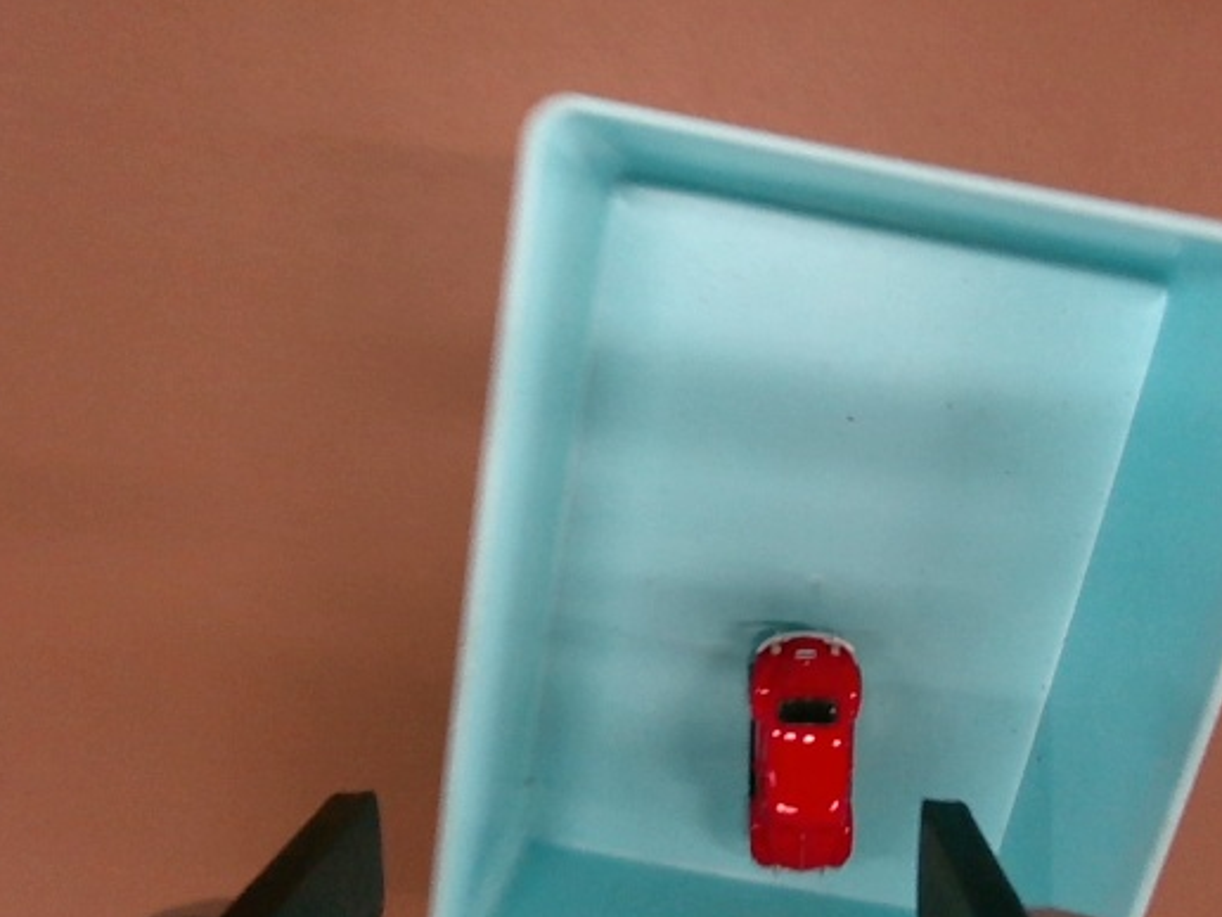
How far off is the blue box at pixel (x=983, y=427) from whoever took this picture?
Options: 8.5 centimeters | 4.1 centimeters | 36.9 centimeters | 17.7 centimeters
36.9 centimeters
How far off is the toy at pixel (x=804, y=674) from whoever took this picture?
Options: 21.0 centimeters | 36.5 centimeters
36.5 centimeters
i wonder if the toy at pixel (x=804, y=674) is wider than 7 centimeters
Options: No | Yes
No
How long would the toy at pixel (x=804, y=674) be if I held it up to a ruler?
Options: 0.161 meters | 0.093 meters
0.093 meters
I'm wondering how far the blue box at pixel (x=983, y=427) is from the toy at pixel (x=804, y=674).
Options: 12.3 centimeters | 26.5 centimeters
12.3 centimeters
